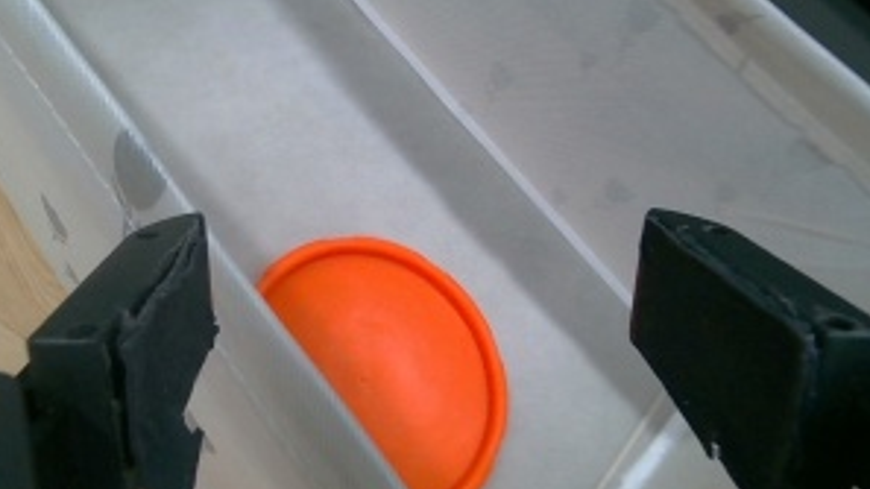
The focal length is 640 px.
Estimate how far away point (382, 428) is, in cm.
31.9
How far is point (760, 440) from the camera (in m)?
0.071
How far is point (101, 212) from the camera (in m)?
0.175
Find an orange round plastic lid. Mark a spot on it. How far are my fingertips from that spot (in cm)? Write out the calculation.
Where the fingertips would meet: pixel (421, 241), depth ≈ 11.2 cm
Orange round plastic lid: pixel (388, 361), depth ≈ 33.6 cm
Ahead = object depth − fingertip depth = 33.6 − 11.2 = 22.4 cm
Right of the fingertips ≈ 0.0 cm
Down from the fingertips ≈ 7.6 cm
Straight-line distance = √(ahead² + right² + down²) = √(22.4² + 0.0² + 7.6²) = 23.7 cm
